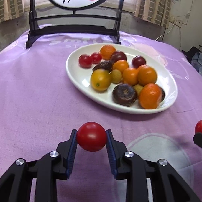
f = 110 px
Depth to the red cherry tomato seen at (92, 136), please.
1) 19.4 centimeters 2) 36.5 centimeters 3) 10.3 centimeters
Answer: 3
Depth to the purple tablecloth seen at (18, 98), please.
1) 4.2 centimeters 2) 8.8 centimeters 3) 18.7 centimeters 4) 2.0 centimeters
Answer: 3
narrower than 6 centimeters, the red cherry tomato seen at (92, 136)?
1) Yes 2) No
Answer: 1
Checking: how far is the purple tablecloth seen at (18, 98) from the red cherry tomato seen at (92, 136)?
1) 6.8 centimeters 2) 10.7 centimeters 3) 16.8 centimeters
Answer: 3
